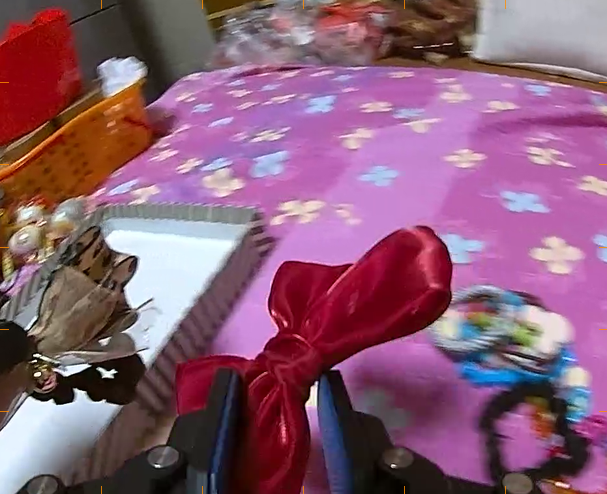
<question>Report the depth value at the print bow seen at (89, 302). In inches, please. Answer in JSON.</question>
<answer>{"answer_in": 6.4}</answer>
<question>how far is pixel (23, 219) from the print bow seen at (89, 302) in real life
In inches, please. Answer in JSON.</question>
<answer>{"answer_in": 16.5}</answer>
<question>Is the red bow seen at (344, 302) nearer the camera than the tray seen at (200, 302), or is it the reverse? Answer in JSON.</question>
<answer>{"answer": "red bow"}</answer>
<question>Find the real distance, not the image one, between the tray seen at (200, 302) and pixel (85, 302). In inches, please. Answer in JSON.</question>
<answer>{"answer_in": 4.2}</answer>
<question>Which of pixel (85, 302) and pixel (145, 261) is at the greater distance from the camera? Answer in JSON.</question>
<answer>{"answer": "pixel (145, 261)"}</answer>
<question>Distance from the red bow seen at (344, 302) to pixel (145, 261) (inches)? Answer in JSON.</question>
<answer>{"answer_in": 11.8}</answer>
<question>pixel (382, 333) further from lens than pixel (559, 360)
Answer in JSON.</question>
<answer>{"answer": false}</answer>
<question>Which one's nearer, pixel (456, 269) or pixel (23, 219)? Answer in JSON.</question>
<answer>{"answer": "pixel (456, 269)"}</answer>
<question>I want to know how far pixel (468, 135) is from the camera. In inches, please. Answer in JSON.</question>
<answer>{"answer_in": 16.2}</answer>
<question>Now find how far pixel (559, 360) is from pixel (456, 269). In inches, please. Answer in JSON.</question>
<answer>{"answer_in": 4.1}</answer>
